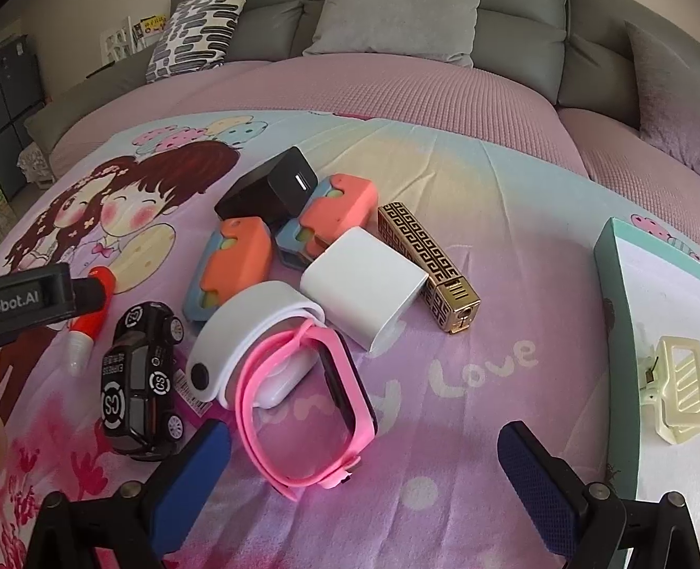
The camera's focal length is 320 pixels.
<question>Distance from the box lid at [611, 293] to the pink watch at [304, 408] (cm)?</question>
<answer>17.3 cm</answer>
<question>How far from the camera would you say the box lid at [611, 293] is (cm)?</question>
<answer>13.6 cm</answer>
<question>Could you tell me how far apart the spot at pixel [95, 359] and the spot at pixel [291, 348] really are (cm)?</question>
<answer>12.9 cm</answer>
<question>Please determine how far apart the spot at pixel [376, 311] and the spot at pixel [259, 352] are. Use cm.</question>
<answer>4.9 cm</answer>
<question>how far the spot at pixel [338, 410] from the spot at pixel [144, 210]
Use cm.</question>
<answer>22.7 cm</answer>
